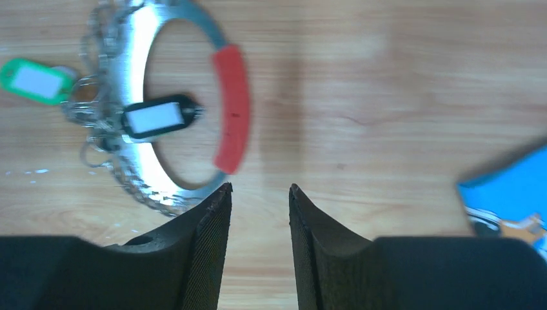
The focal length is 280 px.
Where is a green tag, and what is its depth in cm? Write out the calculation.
Position in the image: (31, 80)
Endpoints: (29, 98), (40, 65)
Span in the image = √((40 − 29)² + (98 − 65)²) = 35 px
Real span ≈ 2.1 cm
Distance from the camera = focal length × real span ÷ span in the image = 280 × 2.1 ÷ 35 = 16.8 cm
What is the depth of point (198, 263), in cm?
8.1
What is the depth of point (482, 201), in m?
0.176
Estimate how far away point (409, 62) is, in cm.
16.3
